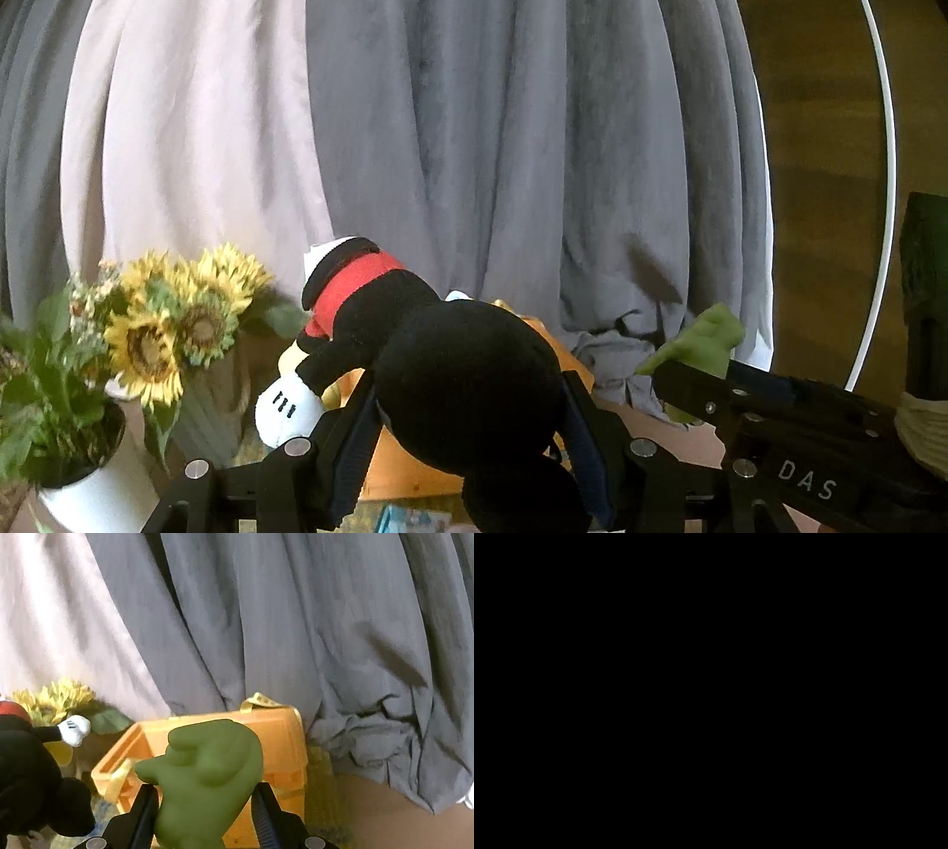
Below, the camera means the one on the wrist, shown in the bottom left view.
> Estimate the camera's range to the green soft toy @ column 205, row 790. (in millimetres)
95
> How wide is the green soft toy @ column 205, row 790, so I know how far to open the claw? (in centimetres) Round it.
4
